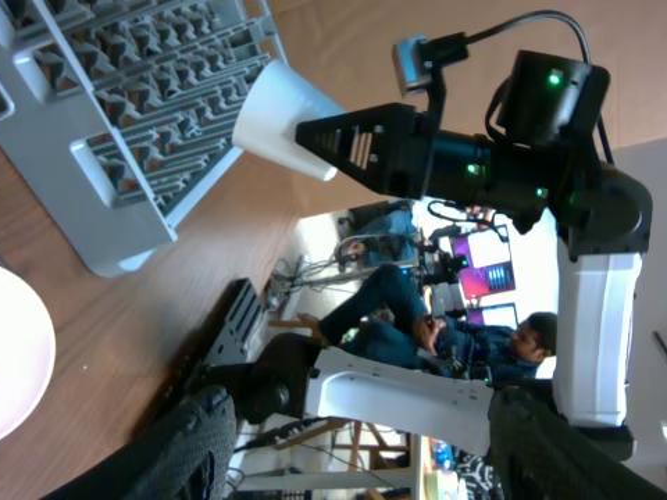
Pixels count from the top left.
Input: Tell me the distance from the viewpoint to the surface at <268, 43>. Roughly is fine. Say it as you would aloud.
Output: thirty-one inches
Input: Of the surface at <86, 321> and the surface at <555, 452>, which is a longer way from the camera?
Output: the surface at <86, 321>
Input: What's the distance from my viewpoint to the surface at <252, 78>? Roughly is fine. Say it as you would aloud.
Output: thirty inches
